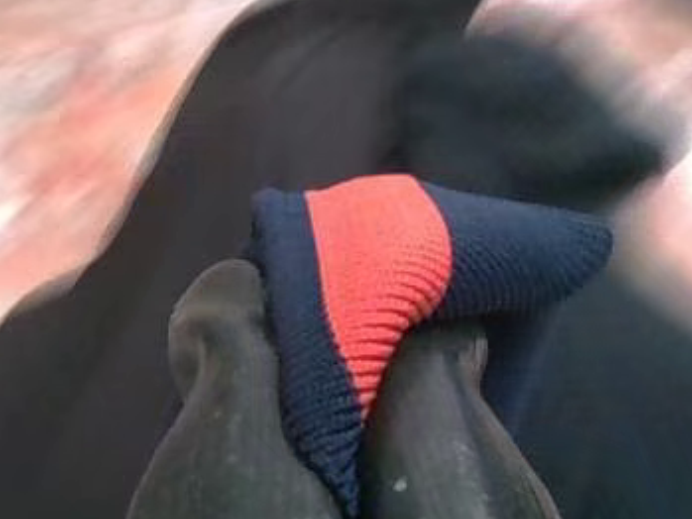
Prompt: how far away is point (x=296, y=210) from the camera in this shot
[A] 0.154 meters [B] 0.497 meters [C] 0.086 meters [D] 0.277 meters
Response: C

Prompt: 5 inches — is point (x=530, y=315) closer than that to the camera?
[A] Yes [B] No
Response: A

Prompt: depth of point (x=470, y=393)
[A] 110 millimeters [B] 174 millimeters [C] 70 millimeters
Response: C

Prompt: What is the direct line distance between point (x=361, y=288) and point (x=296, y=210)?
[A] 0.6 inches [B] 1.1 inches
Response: A

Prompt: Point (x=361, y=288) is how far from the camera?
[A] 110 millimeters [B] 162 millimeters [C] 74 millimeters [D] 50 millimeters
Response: C

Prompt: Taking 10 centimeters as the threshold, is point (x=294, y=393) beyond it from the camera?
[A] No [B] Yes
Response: A

